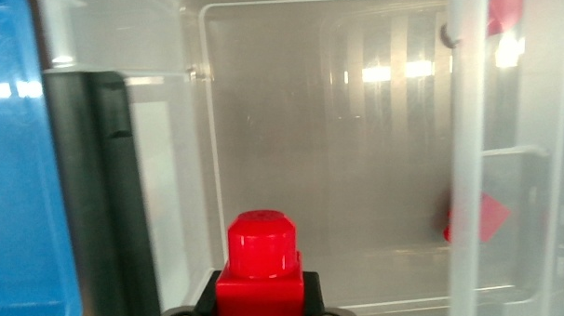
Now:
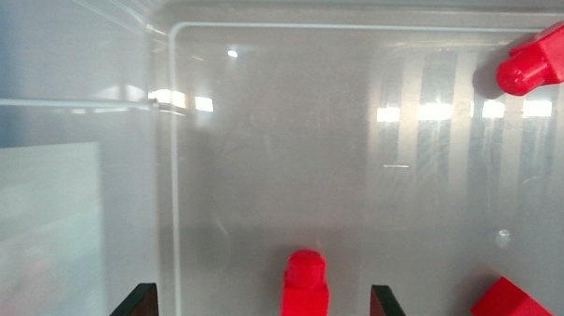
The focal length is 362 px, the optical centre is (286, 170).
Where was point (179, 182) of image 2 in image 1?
[216, 134]
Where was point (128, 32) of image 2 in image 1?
[165, 14]
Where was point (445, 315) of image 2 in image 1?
[428, 221]
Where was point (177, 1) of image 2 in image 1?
out of view
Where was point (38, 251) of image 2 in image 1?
hidden
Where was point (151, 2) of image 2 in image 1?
out of view
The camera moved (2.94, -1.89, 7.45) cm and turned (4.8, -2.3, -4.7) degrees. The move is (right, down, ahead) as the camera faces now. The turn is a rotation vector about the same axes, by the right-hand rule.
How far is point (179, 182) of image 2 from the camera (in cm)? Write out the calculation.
Match in image 1: (216, 134)
Lens distortion: small
Corrected for the turn = (216, 134) rotated by (-4.8, 2.3, 4.7) degrees = (233, 160)
Parallax in x = 233 - 179 = 54 px
Pixels from centre = 233 - 286 = -53 px
Depth = (focal length · move right - pixels from centre · move ahead) / parallax = (362 · 2.94 - (-53) · 7.45) / 54 = (1064.28 - (-394.85)) / 54 = 1459.13 / 54 = 27.0 cm
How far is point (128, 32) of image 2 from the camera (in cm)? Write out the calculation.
Match in image 1: (165, 14)
Lens distortion: small
Corrected for the turn = (165, 14) rotated by (-4.8, 2.3, 4.7) degrees = (196, 42)
Parallax in x = 196 - 128 = 68 px
Pixels from centre = 196 - 286 = -90 px
Depth = (focal length · move right - pixels from centre · move ahead) / parallax = (362 · 2.94 - (-90) · 7.45) / 68 = (1064.28 - (-670.5)) / 68 = 1734.78 / 68 = 25.5 cm
